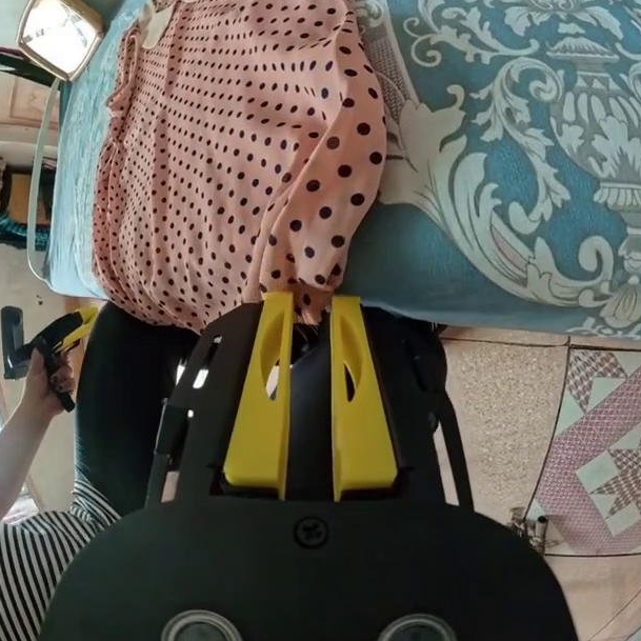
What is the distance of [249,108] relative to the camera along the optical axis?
18.5 cm

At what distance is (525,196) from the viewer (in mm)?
106

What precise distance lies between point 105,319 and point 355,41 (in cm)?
47.6

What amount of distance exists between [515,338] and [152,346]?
0.68 m

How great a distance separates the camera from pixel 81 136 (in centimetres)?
52.3

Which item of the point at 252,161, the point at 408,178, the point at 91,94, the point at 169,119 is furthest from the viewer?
the point at 91,94

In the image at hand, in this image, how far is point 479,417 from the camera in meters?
0.59

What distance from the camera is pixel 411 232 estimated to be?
0.14 metres

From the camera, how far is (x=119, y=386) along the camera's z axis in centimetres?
36.6

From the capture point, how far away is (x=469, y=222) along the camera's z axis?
0.405 feet

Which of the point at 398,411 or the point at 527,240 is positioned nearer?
the point at 398,411

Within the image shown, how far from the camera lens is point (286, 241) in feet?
0.49

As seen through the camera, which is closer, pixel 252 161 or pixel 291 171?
pixel 291 171

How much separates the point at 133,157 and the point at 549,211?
1.481 feet

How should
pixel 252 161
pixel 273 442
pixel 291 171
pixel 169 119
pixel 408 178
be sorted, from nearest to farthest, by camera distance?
1. pixel 273 442
2. pixel 408 178
3. pixel 291 171
4. pixel 252 161
5. pixel 169 119

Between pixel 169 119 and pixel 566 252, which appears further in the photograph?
pixel 169 119

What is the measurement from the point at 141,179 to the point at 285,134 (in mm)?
250

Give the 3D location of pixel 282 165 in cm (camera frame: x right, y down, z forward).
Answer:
(-2.4, -9.9, 17.2)

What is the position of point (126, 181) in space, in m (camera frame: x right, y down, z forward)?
(-0.270, -0.191, 0.328)

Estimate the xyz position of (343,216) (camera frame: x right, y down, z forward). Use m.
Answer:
(0.012, -0.052, 0.140)

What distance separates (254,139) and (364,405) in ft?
0.65

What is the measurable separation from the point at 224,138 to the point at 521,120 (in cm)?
20.8

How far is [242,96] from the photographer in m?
0.19
